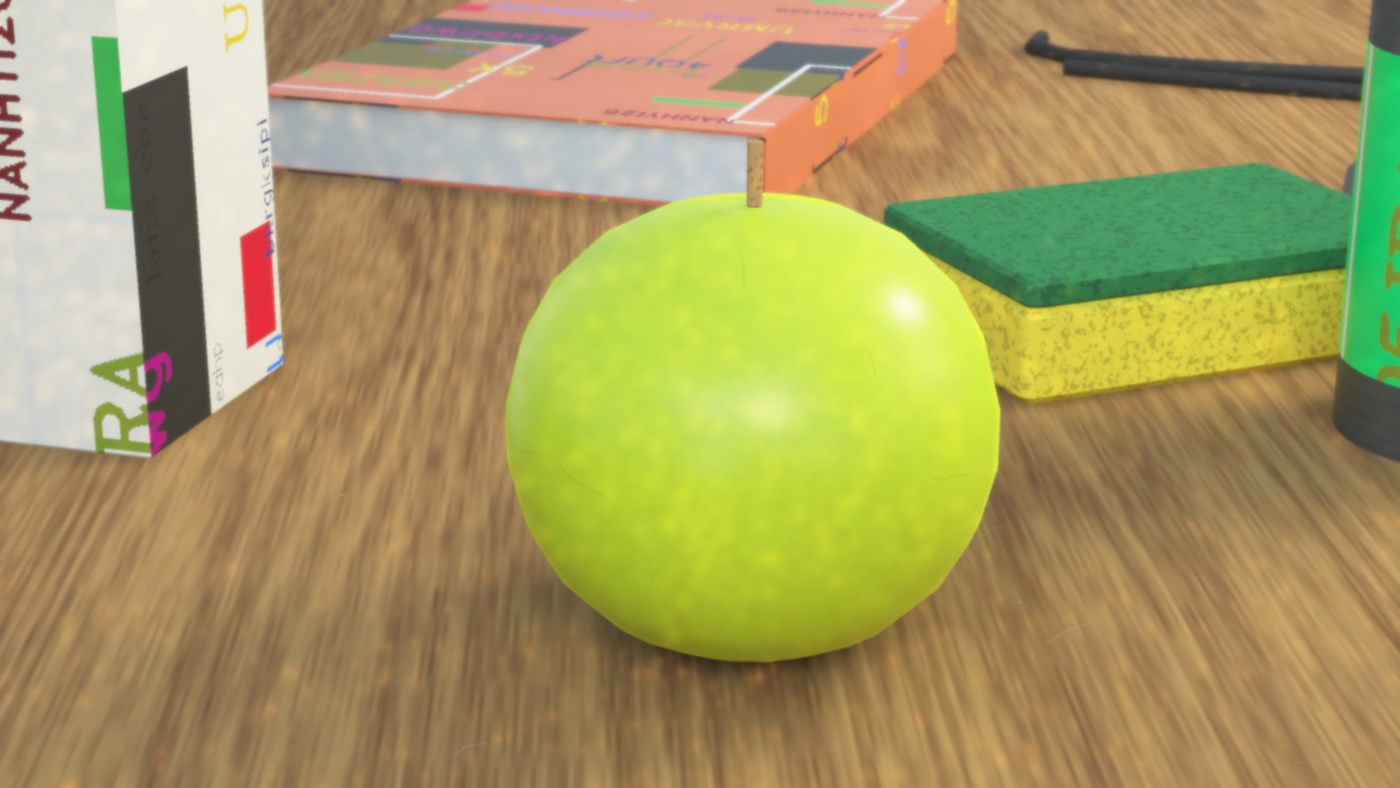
What is the distance between the camera and the sponge seen at [1142, 276] in centimeters?

about 49.9 cm

What's the depth of the book seen at [610, 95] in this frame in centimeters?

about 67.4 cm

Estimate depth: point [1071, 331]. Use centimeters.

about 49.6 cm

Please compare point [456, 71] and point [909, 656] and say which is nearer to the camera.

point [909, 656]

